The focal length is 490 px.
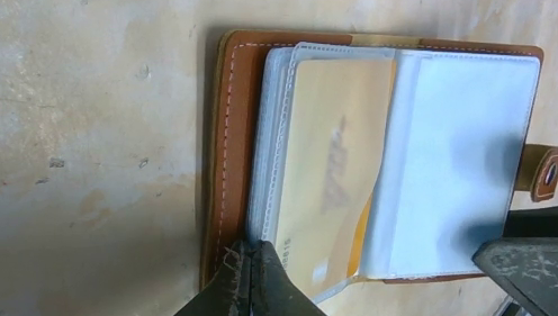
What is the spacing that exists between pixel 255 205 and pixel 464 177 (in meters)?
0.103

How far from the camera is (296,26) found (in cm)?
15.1

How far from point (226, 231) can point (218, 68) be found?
47 millimetres

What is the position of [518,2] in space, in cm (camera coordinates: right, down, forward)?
(13.8, -8.9, 29.4)

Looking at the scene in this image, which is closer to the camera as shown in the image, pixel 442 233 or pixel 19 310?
pixel 19 310

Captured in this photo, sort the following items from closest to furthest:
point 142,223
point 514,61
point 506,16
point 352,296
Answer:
point 142,223
point 514,61
point 352,296
point 506,16

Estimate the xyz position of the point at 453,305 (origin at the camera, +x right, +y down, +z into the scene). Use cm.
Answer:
(12.5, 10.6, 34.9)

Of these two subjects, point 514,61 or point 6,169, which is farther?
point 514,61

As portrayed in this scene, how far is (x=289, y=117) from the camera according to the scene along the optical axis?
0.461ft

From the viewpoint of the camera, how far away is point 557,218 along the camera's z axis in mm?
229

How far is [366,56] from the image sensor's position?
161 mm

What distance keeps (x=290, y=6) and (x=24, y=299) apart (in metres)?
0.106

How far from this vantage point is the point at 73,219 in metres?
0.107

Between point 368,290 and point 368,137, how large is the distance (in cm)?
9.4

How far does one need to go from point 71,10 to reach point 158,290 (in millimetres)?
75

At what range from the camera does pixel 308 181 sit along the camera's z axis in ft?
0.507

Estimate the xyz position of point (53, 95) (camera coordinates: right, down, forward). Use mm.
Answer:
(-47, -13, 98)

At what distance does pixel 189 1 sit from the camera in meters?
0.119

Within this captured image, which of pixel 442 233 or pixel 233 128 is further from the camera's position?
pixel 442 233

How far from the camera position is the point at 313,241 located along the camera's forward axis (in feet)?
0.544

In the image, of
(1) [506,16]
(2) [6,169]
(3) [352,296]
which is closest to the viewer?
(2) [6,169]

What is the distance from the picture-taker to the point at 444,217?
0.671ft

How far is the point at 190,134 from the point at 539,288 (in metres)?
0.162
